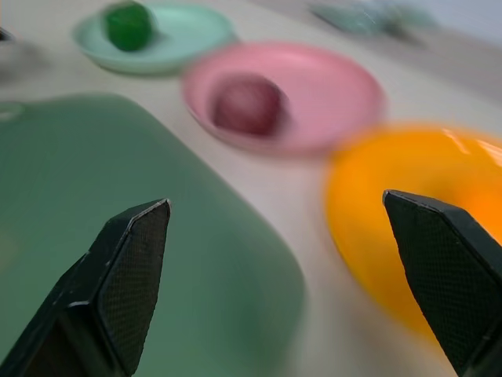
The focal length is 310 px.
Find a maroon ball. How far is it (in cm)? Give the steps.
Position in the image: (248, 104)
Edge pixels: (216, 99), (282, 109)
Span in pixels = √((282 - 216)² + (109 - 99)²) = 67 px
Real span ≈ 6.1 cm
Distance = focal length × real span / span in pixels = 310 × 6.1 / 67 = 28.2 cm
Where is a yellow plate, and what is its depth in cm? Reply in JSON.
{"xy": [456, 155], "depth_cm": 26.6}
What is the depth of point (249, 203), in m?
0.234
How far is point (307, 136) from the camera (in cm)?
28.6
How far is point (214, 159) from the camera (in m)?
0.265
